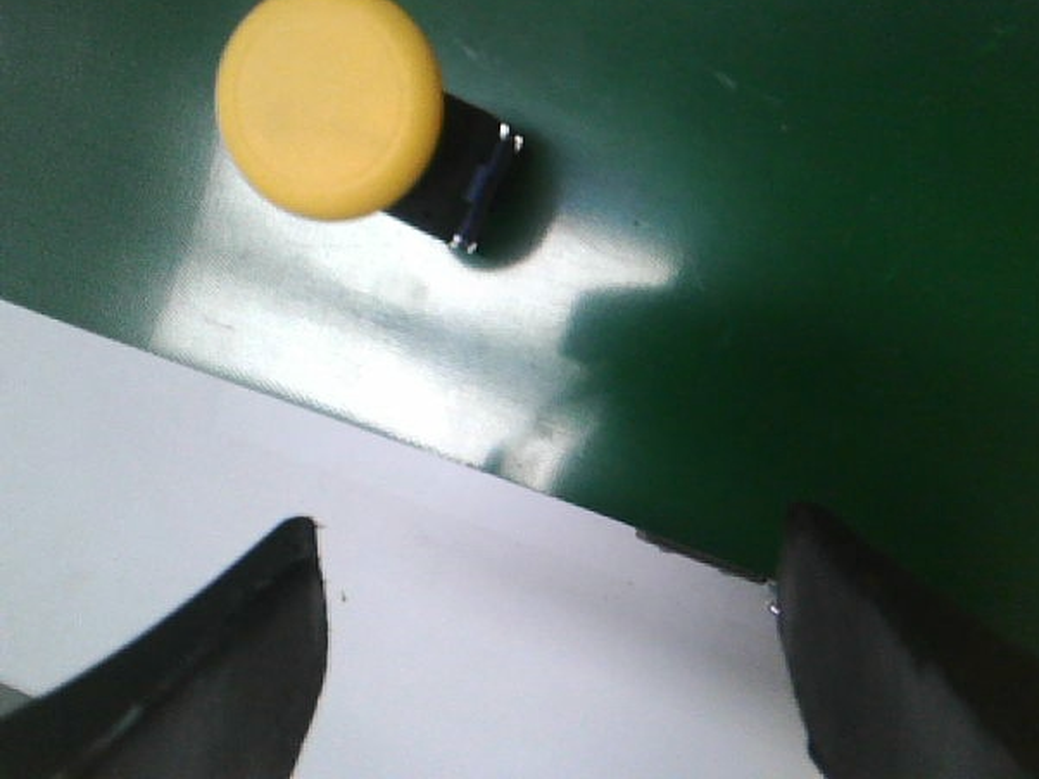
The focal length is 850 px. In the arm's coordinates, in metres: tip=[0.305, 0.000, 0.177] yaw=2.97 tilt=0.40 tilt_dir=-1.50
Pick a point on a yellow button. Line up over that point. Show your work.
Yellow button: pixel (328, 87)
Going straight down, the gripper lands at: (604, 483)
Offset right in the picture: about -0.037 m
Offset up in the picture: about 0.074 m
Picture right, in the arm's axes = (cos(yaw), sin(yaw)) = (cos(2.97), sin(2.97)) = (-0.985, 0.171)
Picture up, in the arm's axes = (-sin(yaw), cos(yaw)) = (-0.171, -0.985)
Move = offset right * picture right + offset up * picture up = -0.037 * (-0.985, 0.171) + 0.074 * (-0.171, -0.985) = (0.024, -0.079) m
New position = tip + move = (0.305, 0.000) + (0.024, -0.079) = (0.329, -0.079) m
Distance to move = sqrt(0.024^2 + (-0.079)^2) = 0.083 m
Lined up before moving (within 0.02 m)? 0.083 >= 0.02, so no
